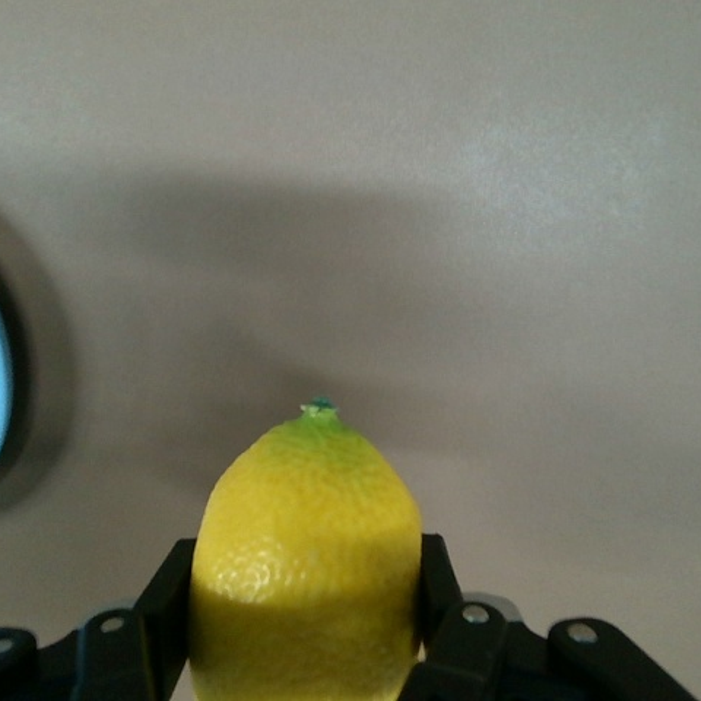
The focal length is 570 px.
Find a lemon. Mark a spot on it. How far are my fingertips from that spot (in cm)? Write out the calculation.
Where the fingertips would meet: pixel (309, 558), depth: about 16.4 cm
Lemon: pixel (305, 570), depth: about 11.8 cm
Ahead = object depth - fingertip depth = 11.8 - 16.4 = -4.6 cm
Right of the fingertips: about 0.2 cm
Down from the fingertips: about -1.4 cm
Straight-line distance = sqrt(ahead^2 + right^2 + down^2) = sqrt((-4.6)^2 + 0.2^2 + (-1.4)^2) = 4.8 cm
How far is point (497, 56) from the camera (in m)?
0.227
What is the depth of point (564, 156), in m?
0.234
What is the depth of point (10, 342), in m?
0.279
